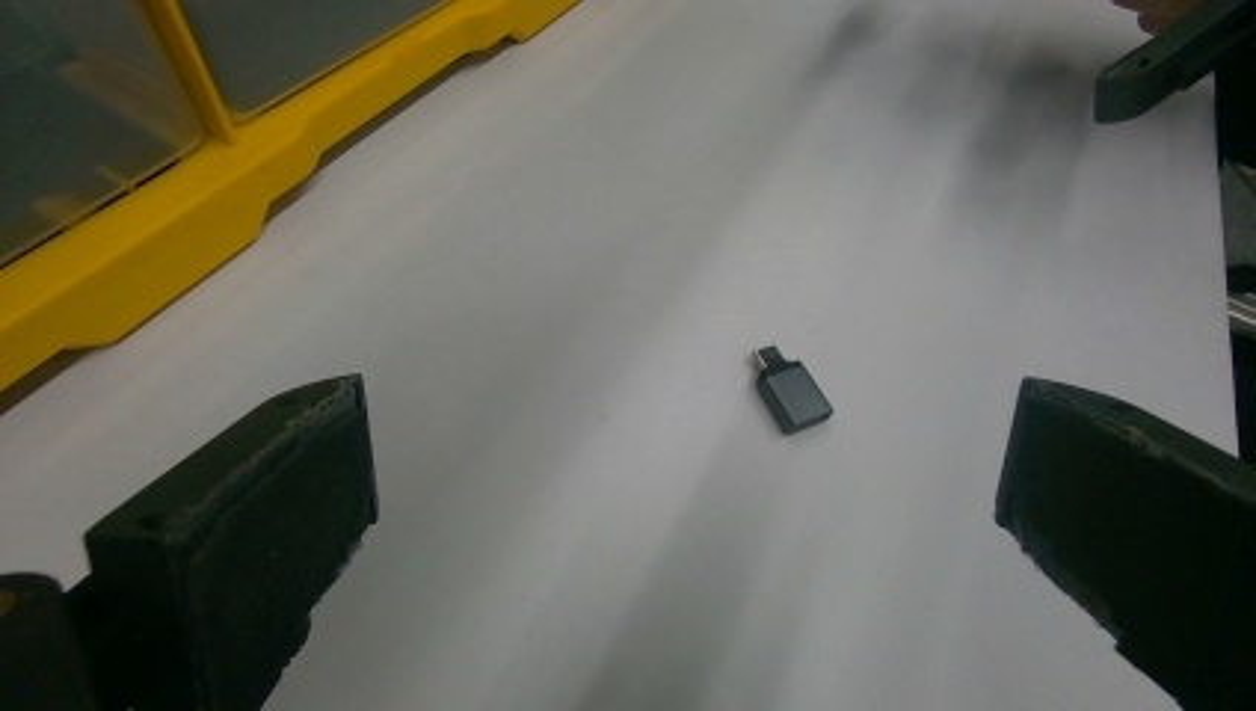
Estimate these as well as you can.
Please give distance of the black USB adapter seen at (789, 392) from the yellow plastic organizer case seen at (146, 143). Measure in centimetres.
approx. 18 centimetres
